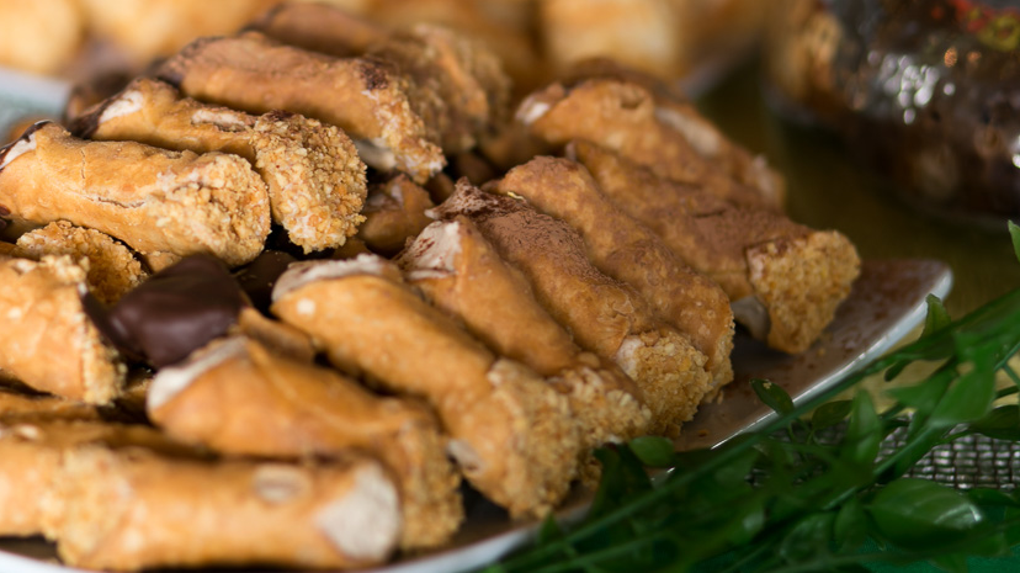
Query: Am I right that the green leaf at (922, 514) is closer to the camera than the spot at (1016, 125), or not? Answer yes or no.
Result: Yes
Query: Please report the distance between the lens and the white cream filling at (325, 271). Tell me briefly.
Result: About 35.2 centimeters from the camera.
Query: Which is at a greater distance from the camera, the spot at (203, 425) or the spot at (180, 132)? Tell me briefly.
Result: Probably the spot at (180, 132).
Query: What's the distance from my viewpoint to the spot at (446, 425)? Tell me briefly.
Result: Roughly 33.7 centimeters.
